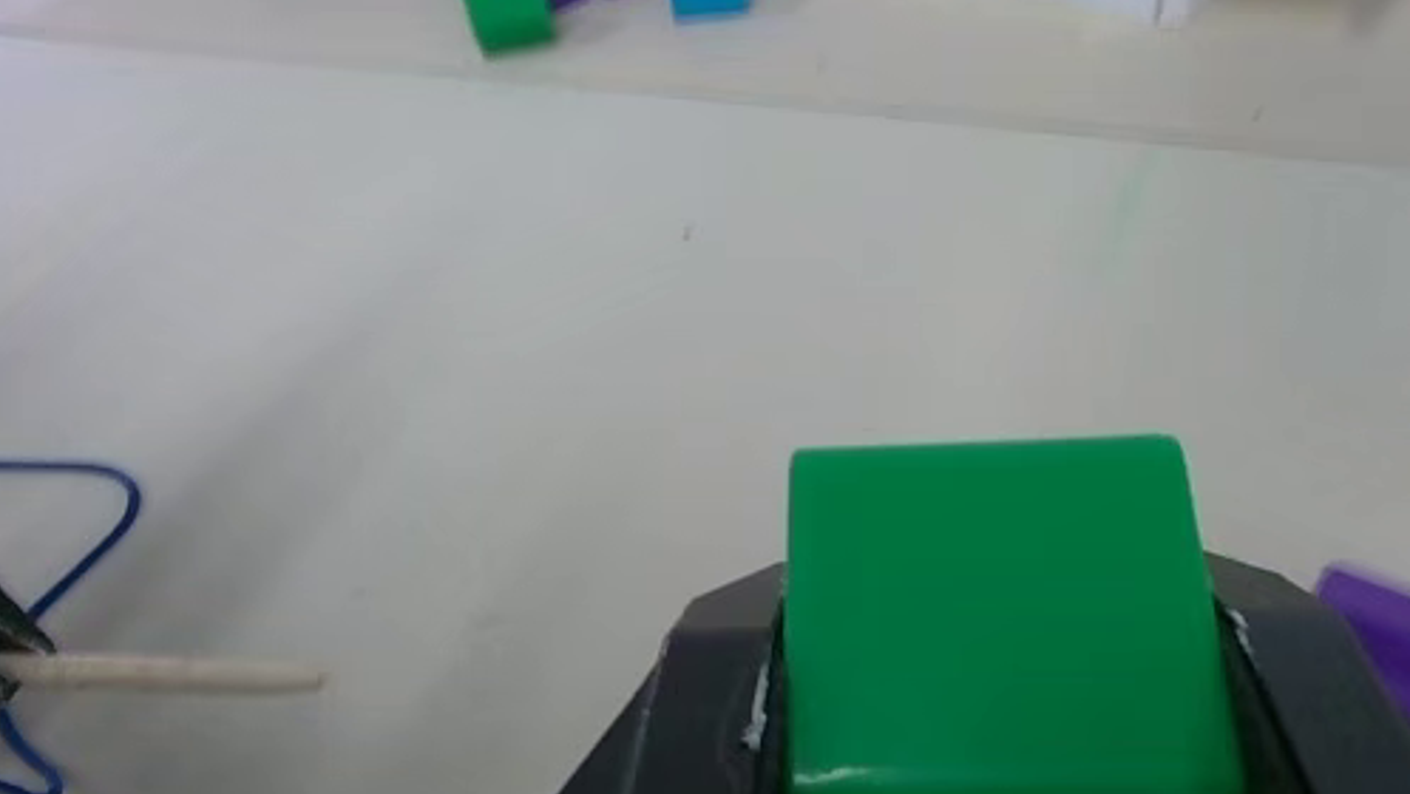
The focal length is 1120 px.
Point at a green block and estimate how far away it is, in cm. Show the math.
Position in the image: (1000, 625)
Endpoints: (787, 680), (1224, 672)
Span in pixels = √((1224 − 787)² + (680 − 672)²) = 437 px
Real span ≈ 2.8 cm
Depth = focal length × real span ÷ span in pixels = 1120 × 2.8 ÷ 437 = 7.2 cm
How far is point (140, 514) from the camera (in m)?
0.28
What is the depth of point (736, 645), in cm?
7.2
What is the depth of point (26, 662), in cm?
17.6
